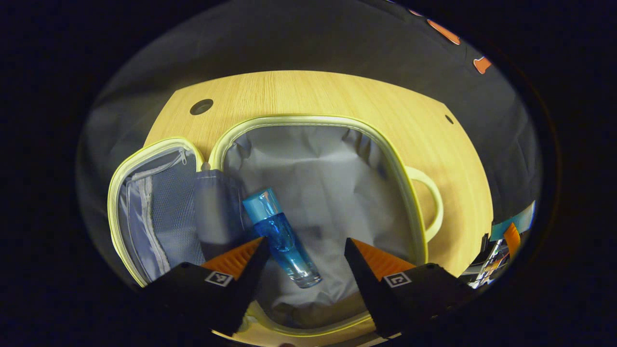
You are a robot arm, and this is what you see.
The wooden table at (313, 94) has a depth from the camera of 304 millimetres.
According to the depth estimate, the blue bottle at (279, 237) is 151 millimetres from the camera.
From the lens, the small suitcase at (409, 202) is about 156 millimetres away.
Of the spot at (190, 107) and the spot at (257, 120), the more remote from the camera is the spot at (190, 107).
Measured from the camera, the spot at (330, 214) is 204 millimetres away.
